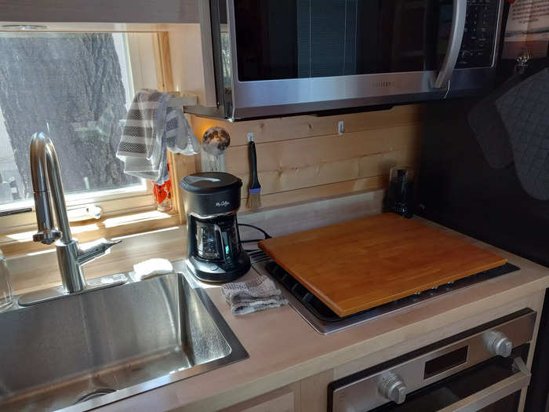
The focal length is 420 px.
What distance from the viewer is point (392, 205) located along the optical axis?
1.44 m

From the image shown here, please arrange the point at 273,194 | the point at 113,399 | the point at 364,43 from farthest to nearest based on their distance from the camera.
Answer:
the point at 273,194
the point at 364,43
the point at 113,399

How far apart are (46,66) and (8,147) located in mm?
233

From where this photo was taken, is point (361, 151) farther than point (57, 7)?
Yes

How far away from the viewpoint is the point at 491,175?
3.82 feet

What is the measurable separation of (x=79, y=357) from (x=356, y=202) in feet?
3.09

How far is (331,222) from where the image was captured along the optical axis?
1.40 m

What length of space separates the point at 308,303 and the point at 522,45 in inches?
33.2

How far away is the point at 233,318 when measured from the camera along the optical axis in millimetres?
903

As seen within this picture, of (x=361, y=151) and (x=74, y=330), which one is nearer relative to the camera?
(x=74, y=330)

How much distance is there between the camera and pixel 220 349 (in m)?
0.88

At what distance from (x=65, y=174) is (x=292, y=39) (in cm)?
74

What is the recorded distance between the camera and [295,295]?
0.98 m

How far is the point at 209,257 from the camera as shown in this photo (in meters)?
1.05

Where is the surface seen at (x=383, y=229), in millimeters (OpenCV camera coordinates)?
(332, 72, 1271)

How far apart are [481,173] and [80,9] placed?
3.52 feet

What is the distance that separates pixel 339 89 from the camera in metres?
0.90

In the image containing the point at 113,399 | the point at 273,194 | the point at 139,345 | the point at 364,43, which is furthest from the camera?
the point at 273,194

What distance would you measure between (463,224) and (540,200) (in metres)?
0.27

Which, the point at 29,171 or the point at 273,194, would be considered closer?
the point at 29,171

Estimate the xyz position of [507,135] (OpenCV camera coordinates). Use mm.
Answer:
(612, -185, 1093)

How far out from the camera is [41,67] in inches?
41.8

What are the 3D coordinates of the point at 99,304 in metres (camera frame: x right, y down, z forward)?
(-0.44, 0.25, 1.04)
